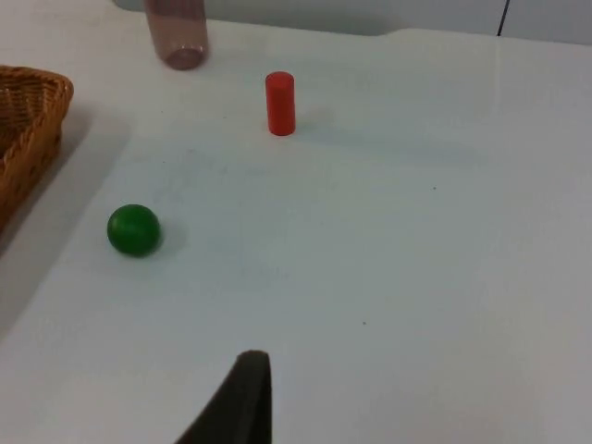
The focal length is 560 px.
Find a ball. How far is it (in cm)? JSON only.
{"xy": [135, 229], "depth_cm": 47.5}
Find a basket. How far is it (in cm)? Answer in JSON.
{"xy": [37, 103], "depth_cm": 58.3}
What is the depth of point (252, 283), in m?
0.475
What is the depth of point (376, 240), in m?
0.503
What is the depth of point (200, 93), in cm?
65.4
